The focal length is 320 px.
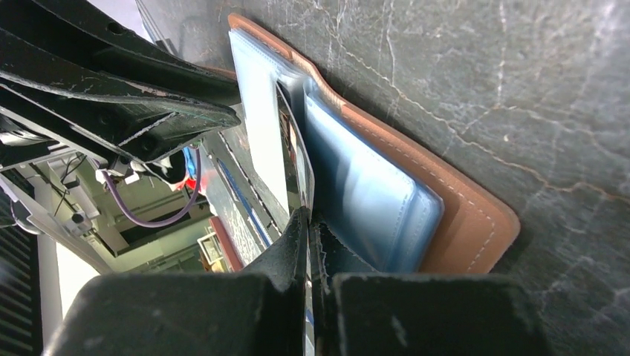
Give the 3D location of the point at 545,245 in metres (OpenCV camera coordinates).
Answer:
(0.048, 0.014, 0.066)

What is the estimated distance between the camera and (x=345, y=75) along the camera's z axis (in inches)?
4.14

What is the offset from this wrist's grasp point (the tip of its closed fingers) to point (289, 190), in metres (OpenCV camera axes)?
(-0.011, -0.011, 0.020)

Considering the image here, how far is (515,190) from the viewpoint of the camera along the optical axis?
0.220 ft

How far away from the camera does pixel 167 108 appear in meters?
0.180

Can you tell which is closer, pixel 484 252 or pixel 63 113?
pixel 484 252

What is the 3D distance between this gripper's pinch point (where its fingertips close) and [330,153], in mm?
43

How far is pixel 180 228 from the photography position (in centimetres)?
575.0

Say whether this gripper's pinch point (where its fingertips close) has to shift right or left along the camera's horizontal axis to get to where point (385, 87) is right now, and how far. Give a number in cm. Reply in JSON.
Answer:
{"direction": "right", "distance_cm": 2.2}

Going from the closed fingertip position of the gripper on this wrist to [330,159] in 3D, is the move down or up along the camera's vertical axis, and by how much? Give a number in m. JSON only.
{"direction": "up", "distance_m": 0.024}

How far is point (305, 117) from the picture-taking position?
0.408 feet

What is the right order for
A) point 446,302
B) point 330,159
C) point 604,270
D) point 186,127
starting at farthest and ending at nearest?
point 186,127, point 330,159, point 604,270, point 446,302

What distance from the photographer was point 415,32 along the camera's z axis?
0.243 ft

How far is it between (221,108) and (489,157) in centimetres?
14.8

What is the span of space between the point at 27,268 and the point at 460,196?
4.302 metres

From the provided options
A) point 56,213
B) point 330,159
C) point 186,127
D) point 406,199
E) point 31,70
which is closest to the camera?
point 406,199

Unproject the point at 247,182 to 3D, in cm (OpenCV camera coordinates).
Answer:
(-6.7, 0.3, 32.7)

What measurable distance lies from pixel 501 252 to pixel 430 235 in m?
0.018

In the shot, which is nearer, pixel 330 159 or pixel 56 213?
pixel 330 159

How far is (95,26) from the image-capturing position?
6.95 inches

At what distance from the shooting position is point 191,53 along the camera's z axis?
330 mm

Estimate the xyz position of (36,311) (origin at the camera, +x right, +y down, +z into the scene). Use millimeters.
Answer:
(-2634, 1259, 3035)

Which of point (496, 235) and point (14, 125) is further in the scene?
point (14, 125)

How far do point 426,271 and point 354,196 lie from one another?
1.28 inches

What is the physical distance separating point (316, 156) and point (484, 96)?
0.071 metres

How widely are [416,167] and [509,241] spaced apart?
2.8cm

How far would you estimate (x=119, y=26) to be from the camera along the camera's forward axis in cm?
18.3
